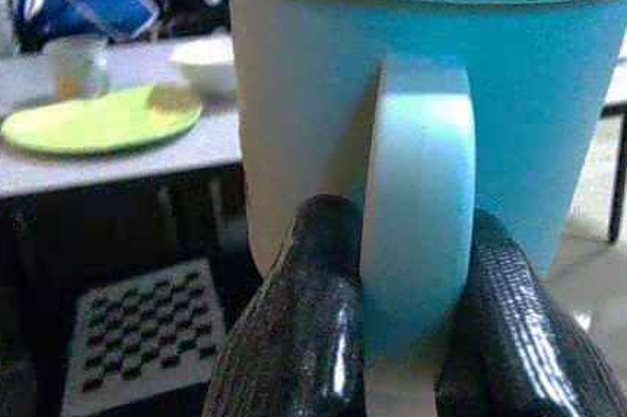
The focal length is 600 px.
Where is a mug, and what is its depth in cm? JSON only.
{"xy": [457, 82], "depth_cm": 8.1}
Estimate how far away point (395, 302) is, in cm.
7.3
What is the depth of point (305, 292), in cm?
7.0
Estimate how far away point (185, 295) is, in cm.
109.5
